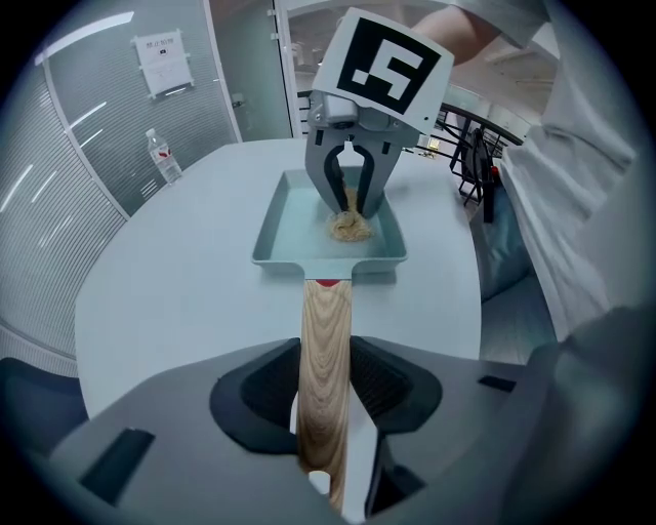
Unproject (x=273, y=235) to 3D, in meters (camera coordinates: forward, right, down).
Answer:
(0.200, -0.070, -0.036)

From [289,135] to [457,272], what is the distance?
2.355m

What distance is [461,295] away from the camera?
5.99 inches

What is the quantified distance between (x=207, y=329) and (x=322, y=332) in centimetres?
14.2

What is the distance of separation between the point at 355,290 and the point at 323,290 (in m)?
0.060

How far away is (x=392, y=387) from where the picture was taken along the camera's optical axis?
5.3cm

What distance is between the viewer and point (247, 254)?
0.198m

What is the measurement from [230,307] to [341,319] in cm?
13.2

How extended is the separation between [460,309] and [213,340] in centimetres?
28.3

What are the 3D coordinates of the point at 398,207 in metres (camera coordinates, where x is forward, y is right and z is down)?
(0.239, 0.123, -0.092)

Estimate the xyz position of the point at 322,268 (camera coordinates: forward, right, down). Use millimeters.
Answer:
(126, -3, 5)

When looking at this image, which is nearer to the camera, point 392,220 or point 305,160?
point 305,160

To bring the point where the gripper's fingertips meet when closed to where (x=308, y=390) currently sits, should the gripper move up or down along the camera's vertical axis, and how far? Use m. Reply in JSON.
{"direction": "down", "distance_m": 0.028}

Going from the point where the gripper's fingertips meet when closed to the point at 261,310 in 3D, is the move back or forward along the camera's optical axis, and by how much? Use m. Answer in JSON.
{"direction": "forward", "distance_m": 0.046}

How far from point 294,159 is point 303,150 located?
0.070m

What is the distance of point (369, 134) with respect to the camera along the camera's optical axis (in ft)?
0.378

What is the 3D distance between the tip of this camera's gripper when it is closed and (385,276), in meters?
0.096

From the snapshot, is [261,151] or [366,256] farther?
[261,151]

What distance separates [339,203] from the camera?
181 mm

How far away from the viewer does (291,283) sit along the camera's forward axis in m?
0.172

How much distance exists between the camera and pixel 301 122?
1639 millimetres

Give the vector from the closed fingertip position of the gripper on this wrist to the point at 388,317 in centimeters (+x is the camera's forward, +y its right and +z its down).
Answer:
(3.7, 5.7, 0.4)

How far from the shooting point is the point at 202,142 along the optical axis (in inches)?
31.21

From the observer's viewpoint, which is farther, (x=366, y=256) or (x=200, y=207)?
(x=200, y=207)

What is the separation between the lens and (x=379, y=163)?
0.137 m

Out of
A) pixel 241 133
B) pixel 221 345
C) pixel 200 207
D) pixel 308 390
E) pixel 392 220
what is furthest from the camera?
pixel 241 133

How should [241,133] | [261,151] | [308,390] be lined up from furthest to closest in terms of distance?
[241,133], [261,151], [308,390]
